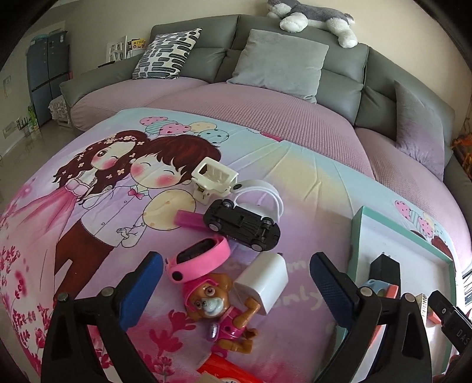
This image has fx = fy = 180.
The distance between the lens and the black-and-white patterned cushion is 72 cm.
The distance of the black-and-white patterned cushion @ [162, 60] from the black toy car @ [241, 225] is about 107 cm.
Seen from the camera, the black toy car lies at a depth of 17 cm.
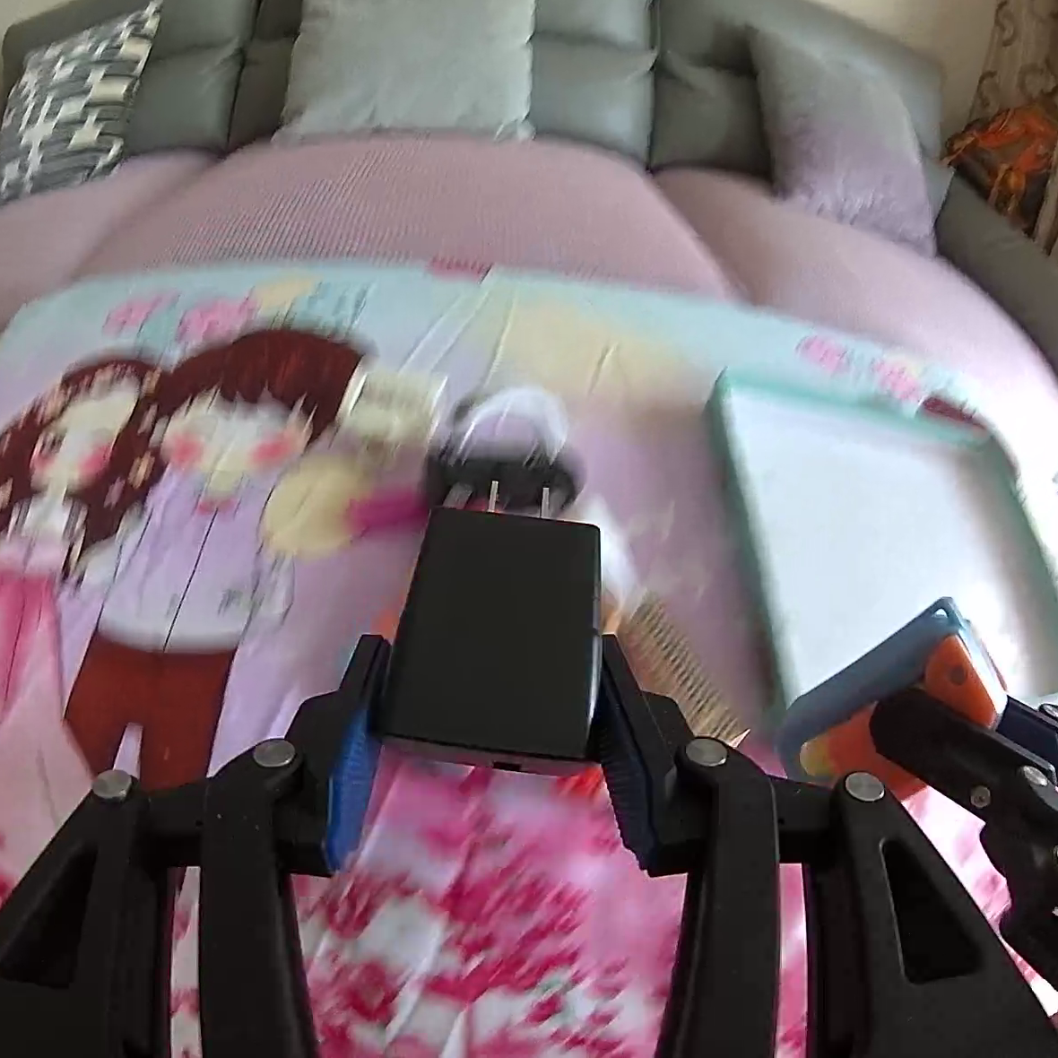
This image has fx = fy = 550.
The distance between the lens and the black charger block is 10 cm.
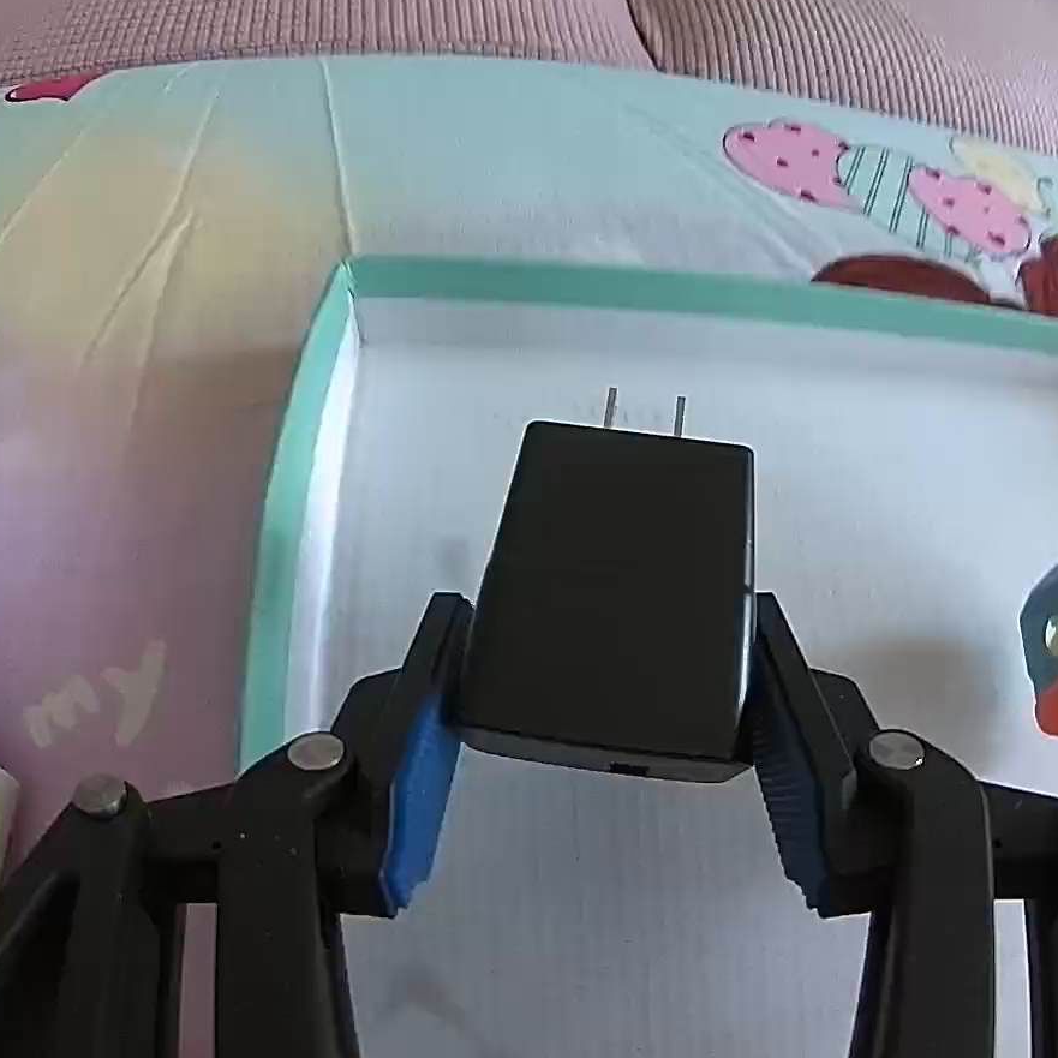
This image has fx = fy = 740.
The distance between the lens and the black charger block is 10 cm.
